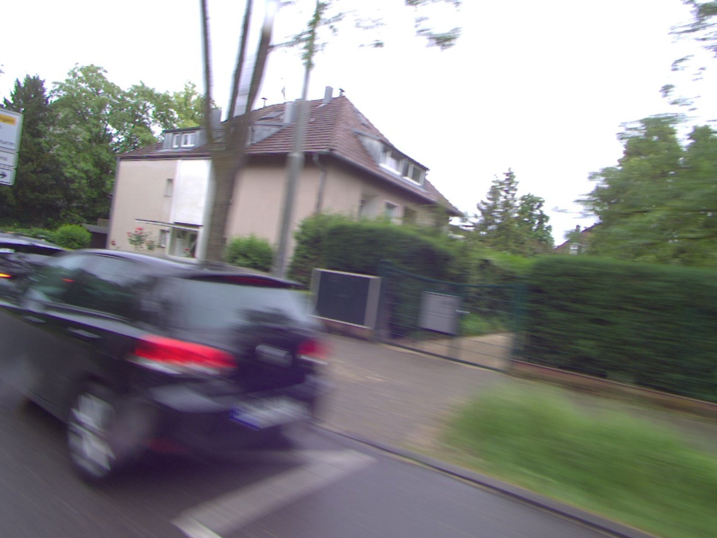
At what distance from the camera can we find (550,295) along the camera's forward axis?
24.7 feet

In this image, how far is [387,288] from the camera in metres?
9.73

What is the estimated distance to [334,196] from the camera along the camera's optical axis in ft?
61.7

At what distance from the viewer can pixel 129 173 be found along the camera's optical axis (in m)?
26.7

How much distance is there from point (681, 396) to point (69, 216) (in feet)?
129

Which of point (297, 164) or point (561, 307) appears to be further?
point (297, 164)

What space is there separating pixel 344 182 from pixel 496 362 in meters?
11.9

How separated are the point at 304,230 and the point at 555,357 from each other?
11927 millimetres

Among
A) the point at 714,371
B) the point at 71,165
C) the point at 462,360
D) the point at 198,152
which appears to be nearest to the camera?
the point at 714,371

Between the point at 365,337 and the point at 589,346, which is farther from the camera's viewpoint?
the point at 365,337

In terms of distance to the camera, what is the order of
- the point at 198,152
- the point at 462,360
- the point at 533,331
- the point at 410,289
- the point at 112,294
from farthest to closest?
the point at 198,152
the point at 410,289
the point at 462,360
the point at 533,331
the point at 112,294

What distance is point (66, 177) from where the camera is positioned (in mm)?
34366

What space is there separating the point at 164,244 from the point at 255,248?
982 centimetres

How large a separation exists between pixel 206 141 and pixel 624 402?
7.76 meters

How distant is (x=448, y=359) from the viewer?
27.9ft

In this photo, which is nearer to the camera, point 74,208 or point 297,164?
point 297,164

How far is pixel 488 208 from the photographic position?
26.3m

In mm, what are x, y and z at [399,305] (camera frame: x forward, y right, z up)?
(9924, 935, -808)

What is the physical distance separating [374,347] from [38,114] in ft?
116

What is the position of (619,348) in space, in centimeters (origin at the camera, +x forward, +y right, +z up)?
(686, 422, -123)

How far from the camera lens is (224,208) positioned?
7.36 meters

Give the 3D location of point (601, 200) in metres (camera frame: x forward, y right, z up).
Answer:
(11.67, 6.60, 1.78)

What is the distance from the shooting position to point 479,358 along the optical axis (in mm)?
9430
